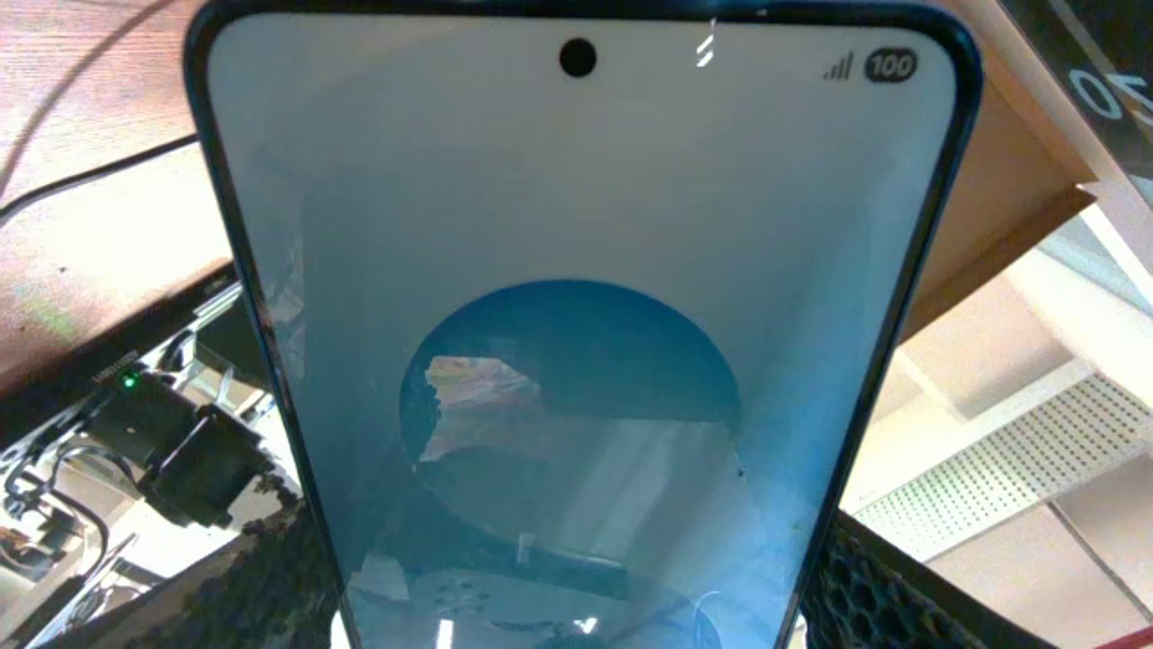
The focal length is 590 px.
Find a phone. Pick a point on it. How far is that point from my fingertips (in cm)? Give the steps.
Where the fingertips would meet: pixel (571, 533), depth ≈ 9.5 cm
Phone: pixel (582, 204), depth ≈ 6.1 cm
Ahead = object depth - fingertip depth = 6.1 - 9.5 = -3.4 cm
Right of the fingertips ≈ 0.2 cm
Down from the fingertips ≈ -4.6 cm
Distance = √(ahead² + right² + down²) = √((-3.4)² + 0.2² + (-4.6)²) = 5.7 cm
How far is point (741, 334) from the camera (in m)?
0.069
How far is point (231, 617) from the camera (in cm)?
6.7
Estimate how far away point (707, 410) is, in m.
0.074
